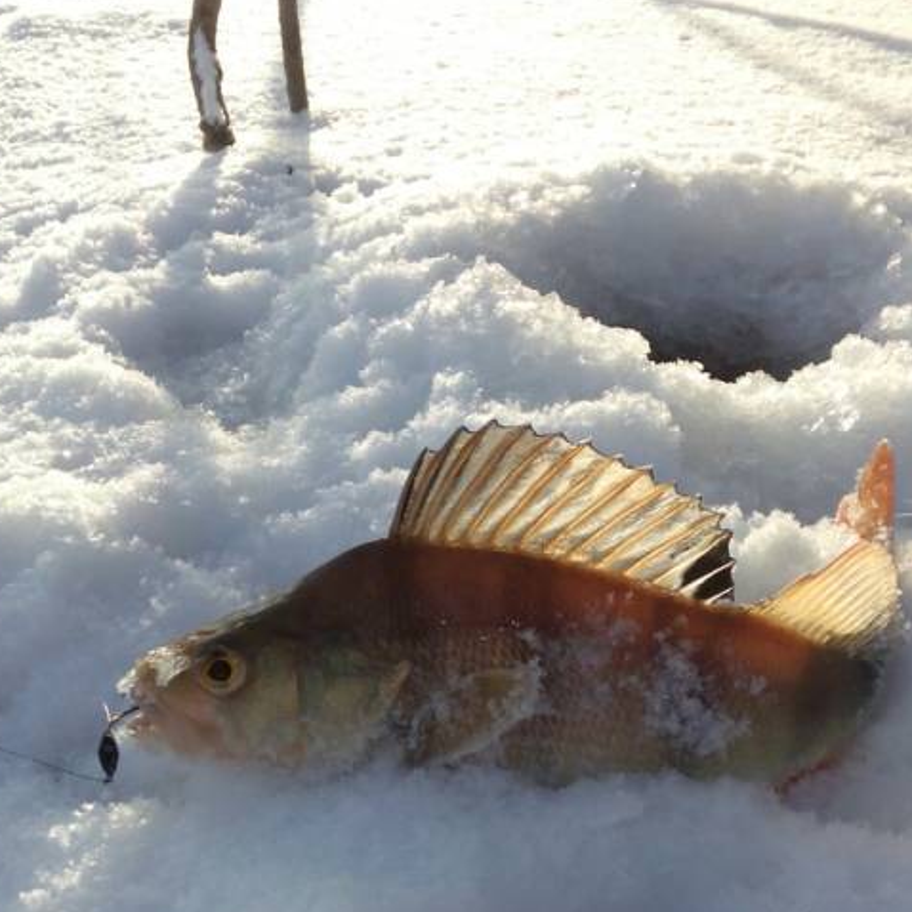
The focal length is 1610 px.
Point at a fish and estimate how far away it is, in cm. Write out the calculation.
Position in the image: (538, 634)
Edges: (132, 668), (899, 605)
Size in the image = √((899 - 132)² + (668 - 605)²) = 770 px
Real size ≈ 15.4 cm
Distance from the camera = focal length · real size / size in the image = 1610 · 15.4 / 770 = 32.2 cm
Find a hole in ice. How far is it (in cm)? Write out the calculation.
Position in the image: (708, 264)
Edges: (476, 237), (884, 283)
Size in the image = √((884 - 476)² + (283 - 237)²) = 411 px
Real size ≈ 13.1 cm
Distance from the camera = focal length · real size / size in the image = 1610 · 13.1 / 411 = 51.3 cm
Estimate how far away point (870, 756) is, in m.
0.34
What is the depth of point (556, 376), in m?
0.44
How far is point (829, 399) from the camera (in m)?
0.43
